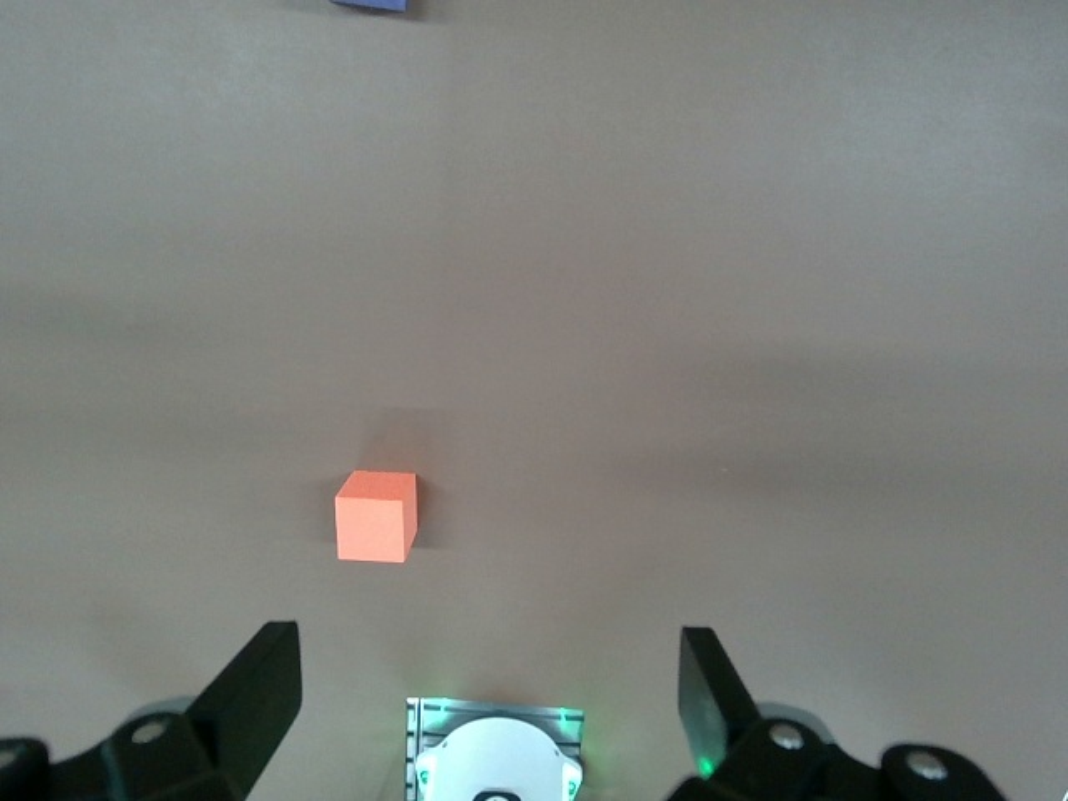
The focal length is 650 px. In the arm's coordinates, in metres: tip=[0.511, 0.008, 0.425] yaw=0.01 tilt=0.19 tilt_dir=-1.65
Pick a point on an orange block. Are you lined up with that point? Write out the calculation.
Orange block: at (377, 518)
Going straight down, the gripper lands at: (528, 325)
Error right in the image ≈ -0.135 m
Error up in the image ≈ -0.161 m
Image right, in the arm's axes = (cos(yaw), sin(yaw)) = (cos(0.01), sin(0.01)) = (1.000, 0.010)
Image up, in the arm's axes = (-sin(yaw), cos(yaw)) = (-0.010, 1.000)
Move = error right × image right + error up × image up = -0.135 × (1.000, 0.010) + (-0.161) × (-0.010, 1.000) = (-0.133, -0.162) m
Target = tip + move = (0.511, 0.008) + (-0.133, -0.162) = (0.378, -0.154) m
Distance to move = √((-0.133)² + (-0.162)²) = 0.210 m
Lined up (within 0.02 m)? 0.210 ≥ 0.02, so no
